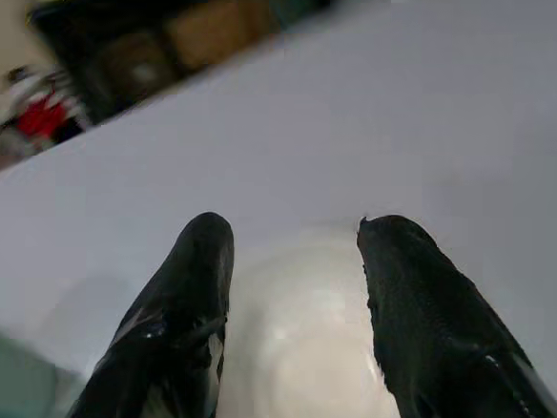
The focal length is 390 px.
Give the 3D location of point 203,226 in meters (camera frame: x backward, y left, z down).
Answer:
(-0.090, 0.017, 0.004)

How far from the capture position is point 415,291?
0.230ft

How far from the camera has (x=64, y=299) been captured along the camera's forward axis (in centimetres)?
36.9

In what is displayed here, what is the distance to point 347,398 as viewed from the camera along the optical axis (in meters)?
0.245

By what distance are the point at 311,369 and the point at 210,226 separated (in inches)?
8.05

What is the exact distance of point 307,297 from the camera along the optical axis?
0.973 ft

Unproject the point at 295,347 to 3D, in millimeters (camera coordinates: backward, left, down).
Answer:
(-275, -12, 97)

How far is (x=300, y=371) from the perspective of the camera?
0.865 ft

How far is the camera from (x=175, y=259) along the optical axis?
76 mm

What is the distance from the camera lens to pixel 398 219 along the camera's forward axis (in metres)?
0.104

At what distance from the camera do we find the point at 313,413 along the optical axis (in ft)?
0.803

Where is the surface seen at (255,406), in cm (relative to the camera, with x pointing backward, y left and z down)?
(-25.8, 1.5, 12.9)

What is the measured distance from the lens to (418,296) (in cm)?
6.9

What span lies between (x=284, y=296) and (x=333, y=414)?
89mm
